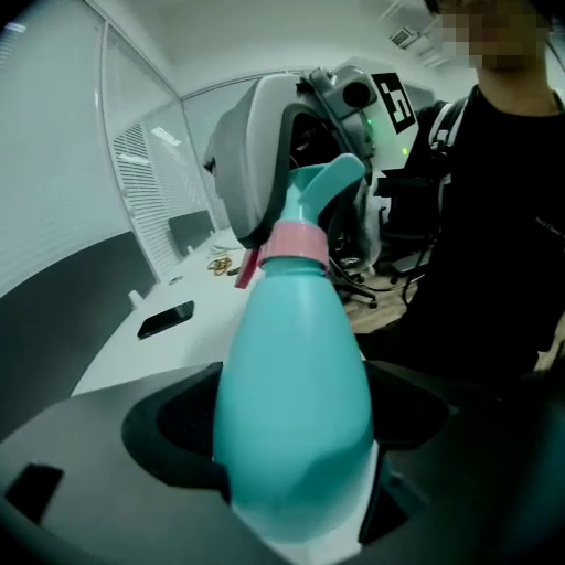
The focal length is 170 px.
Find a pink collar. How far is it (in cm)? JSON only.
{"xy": [295, 242], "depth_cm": 6.7}
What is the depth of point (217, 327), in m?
0.286
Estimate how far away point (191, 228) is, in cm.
104.6
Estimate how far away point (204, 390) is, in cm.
5.6
